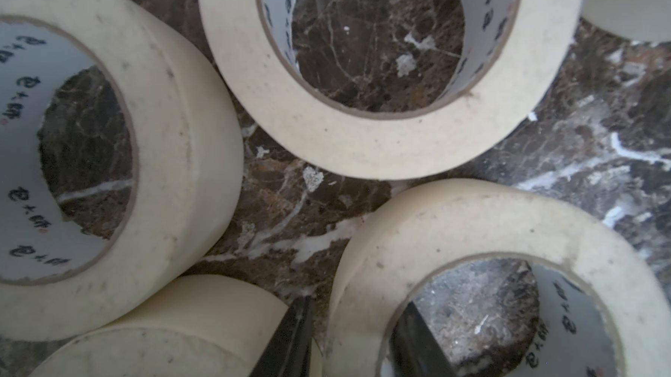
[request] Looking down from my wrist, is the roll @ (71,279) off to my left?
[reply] Yes.
